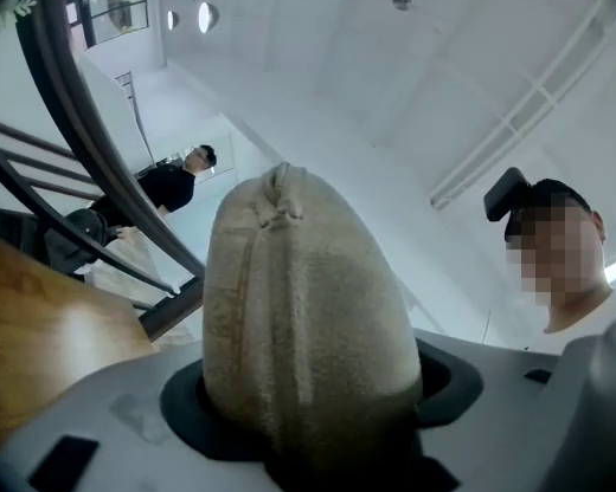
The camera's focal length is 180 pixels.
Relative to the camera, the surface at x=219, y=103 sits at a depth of 2.124 m.
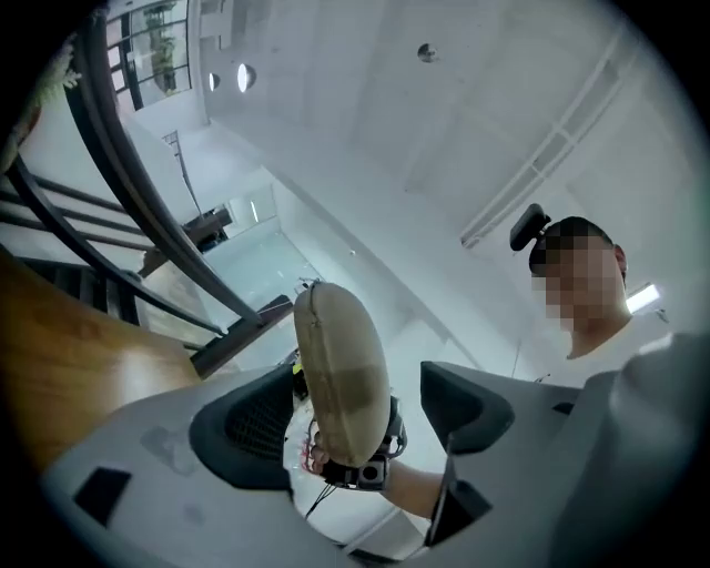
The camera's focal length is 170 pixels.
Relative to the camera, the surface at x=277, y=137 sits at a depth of 2.294 m.
